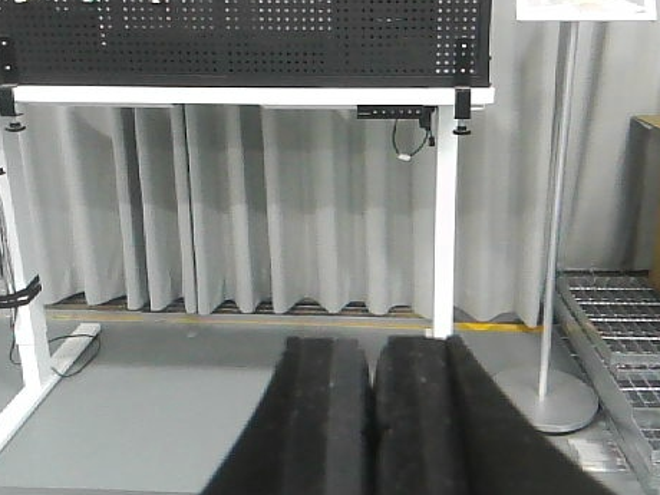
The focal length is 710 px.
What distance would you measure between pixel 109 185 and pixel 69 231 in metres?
0.23

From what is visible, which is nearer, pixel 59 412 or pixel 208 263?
pixel 59 412

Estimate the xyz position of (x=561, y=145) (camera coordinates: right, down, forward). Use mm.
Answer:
(519, -228, 1559)

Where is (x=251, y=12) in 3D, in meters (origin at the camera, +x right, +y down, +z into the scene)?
(-0.147, -0.442, 1.320)

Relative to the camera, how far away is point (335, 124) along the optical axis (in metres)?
2.08

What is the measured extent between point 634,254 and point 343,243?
0.96 metres

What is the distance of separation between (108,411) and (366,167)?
3.166 ft

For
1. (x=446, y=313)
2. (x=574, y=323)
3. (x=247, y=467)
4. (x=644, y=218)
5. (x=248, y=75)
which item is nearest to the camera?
(x=247, y=467)

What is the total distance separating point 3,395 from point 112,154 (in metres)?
0.74

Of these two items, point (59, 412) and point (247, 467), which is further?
point (59, 412)

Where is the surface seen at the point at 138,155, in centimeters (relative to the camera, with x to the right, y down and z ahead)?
(-57.4, -27.7, 216.0)

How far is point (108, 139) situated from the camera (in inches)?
86.67

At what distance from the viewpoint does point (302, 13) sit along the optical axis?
1.31 m

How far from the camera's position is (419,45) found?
1.32m

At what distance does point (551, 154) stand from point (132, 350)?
134.6 cm

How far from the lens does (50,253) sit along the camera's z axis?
2387 mm

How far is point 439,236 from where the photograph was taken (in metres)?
1.68

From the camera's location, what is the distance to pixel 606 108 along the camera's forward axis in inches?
82.74

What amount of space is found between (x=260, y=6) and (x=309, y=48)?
11.7 centimetres

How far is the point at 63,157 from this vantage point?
221.3 centimetres

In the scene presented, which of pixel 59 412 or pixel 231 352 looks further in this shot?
pixel 231 352

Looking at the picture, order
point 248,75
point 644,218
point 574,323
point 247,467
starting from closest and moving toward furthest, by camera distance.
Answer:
point 247,467, point 248,75, point 574,323, point 644,218

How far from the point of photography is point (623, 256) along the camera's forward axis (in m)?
2.30
